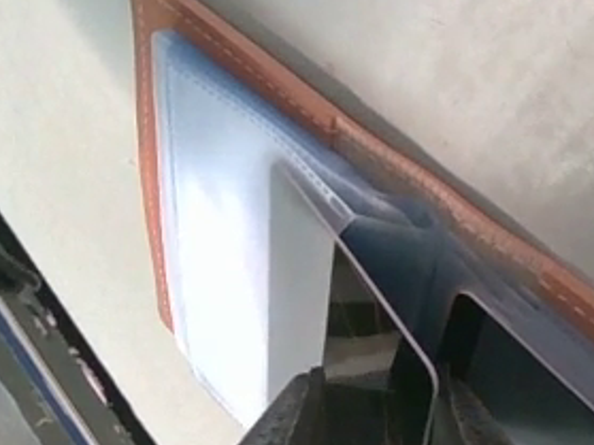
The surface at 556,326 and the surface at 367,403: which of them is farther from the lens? surface at 367,403
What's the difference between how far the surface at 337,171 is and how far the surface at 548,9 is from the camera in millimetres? 40
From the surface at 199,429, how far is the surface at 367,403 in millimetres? 131
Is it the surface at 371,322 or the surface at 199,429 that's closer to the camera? surface at 371,322
